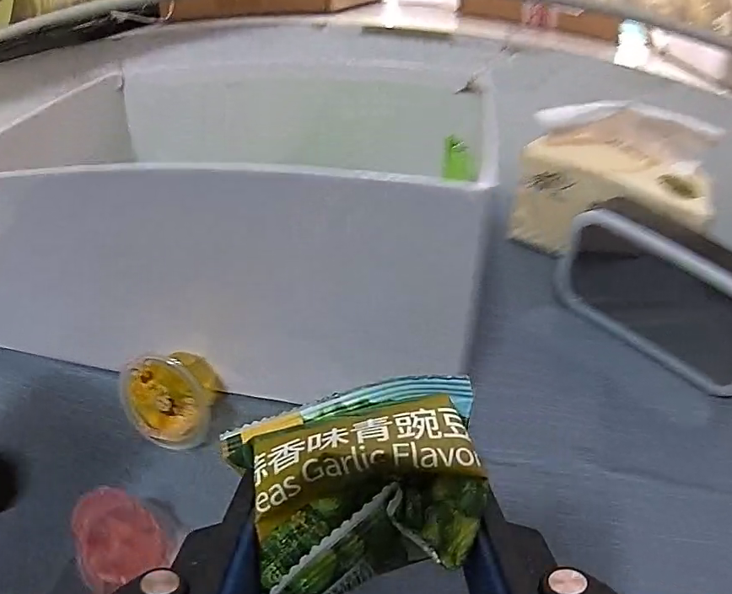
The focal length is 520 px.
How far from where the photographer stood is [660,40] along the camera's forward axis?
0.56 meters

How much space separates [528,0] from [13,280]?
0.48 metres

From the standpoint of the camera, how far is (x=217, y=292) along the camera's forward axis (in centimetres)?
21.0

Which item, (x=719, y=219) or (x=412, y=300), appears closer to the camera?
(x=412, y=300)

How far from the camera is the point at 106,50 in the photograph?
554 mm

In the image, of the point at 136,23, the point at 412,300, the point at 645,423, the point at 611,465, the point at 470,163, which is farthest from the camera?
the point at 136,23

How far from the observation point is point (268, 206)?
182mm

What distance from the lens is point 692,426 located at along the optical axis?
234 millimetres

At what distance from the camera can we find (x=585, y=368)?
269 millimetres

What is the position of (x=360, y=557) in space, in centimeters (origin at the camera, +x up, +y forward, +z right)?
(-5.1, 9.3, -0.1)

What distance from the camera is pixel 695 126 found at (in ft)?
0.92

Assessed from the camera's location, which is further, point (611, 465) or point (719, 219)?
point (719, 219)

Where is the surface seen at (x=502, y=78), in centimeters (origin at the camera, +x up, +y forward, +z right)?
(21.8, 46.9, 13.3)

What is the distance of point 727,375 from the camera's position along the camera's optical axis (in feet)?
0.79

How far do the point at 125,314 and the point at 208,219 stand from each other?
78 millimetres

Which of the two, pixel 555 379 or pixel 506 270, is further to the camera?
pixel 506 270

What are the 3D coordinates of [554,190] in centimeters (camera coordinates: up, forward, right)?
(7.5, 33.5, 12.8)

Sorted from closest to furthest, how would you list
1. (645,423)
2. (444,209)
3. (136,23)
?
(444,209) < (645,423) < (136,23)

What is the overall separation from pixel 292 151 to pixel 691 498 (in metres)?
0.35

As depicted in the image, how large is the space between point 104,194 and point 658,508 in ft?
0.91

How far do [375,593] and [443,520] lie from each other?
0.340 ft

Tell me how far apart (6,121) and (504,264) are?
77.7 cm

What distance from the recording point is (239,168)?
0.575 feet
